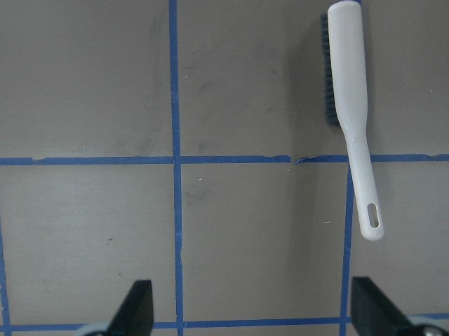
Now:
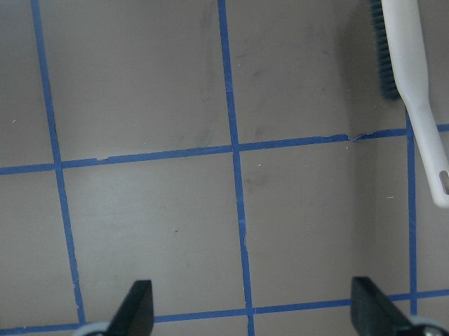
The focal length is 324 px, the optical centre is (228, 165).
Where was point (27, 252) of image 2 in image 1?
out of view
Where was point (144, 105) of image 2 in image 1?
[85, 108]
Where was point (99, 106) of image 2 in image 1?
[38, 104]
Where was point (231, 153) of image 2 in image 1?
[172, 165]
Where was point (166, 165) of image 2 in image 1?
[104, 171]
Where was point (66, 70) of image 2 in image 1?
[6, 64]
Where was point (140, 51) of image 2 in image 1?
[85, 52]
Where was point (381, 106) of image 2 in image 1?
[325, 131]
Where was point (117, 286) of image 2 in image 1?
[45, 290]
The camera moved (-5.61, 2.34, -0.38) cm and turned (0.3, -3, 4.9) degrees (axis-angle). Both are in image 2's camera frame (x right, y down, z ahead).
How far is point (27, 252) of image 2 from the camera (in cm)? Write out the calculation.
Match in image 1: out of view, so can't triangulate
Estimated depth ≈ 46.1 cm
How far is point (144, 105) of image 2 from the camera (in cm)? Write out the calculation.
Match in image 1: (85, 108)
Lens distortion: small
With the camera's turn undone = (85, 108) rotated by (-0.3, 3, -4.9) degrees = (101, 122)
Disparity in x = 101 - 144 = -43 px
Pixels from centre = 101 - 228 = -127 px
Depth = (focal length × move right - pixels from centre × move ahead) / disparity = (324 × (-5.61) - (-127) × (-0.38)) / (-43) = (-1817.64 - 48.26) / (-43) = -1865.9 / (-43) = 43.4 cm
